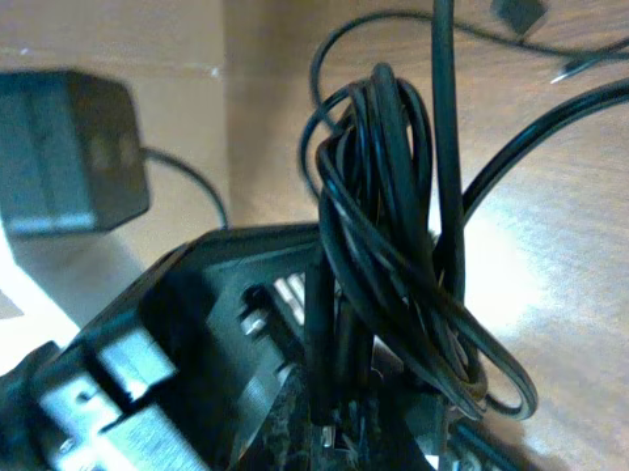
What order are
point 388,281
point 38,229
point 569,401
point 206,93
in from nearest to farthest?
point 388,281 → point 38,229 → point 569,401 → point 206,93

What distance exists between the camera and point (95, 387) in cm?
9.8

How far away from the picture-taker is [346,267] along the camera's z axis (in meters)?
0.093

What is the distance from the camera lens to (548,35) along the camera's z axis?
11.03 inches

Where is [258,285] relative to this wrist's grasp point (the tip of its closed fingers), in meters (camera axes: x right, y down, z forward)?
(-0.023, -0.020, 0.033)

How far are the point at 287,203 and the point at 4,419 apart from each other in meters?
0.537

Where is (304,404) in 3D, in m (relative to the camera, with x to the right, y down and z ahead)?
(-0.002, 0.030, 0.075)

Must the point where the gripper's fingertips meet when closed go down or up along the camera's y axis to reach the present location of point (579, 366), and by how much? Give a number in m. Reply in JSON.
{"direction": "down", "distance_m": 0.062}

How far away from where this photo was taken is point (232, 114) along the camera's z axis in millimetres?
795

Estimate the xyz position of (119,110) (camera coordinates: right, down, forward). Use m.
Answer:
(-0.062, -0.040, 0.139)

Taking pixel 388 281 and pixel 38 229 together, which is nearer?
pixel 388 281

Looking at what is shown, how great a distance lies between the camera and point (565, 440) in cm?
31.4

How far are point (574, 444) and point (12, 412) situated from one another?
353 mm

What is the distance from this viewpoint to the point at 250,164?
760mm

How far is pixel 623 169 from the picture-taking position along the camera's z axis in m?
0.252

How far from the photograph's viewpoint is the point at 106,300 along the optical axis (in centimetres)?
14.0

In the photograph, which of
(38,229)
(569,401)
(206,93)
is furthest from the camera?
(206,93)

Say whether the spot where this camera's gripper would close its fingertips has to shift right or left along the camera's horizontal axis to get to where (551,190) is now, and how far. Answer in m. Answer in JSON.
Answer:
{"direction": "right", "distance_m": 0.165}

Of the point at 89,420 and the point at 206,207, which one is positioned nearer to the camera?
the point at 89,420

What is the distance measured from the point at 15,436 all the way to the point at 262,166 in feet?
2.007

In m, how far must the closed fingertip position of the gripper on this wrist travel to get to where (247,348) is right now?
0.041

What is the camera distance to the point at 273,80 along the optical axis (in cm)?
64.3

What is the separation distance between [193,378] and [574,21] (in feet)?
1.009

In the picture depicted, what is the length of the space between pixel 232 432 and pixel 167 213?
28.80 inches

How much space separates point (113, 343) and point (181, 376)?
0.065 feet

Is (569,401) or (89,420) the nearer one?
(89,420)

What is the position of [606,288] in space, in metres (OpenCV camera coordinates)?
(0.197, 0.036, 0.272)
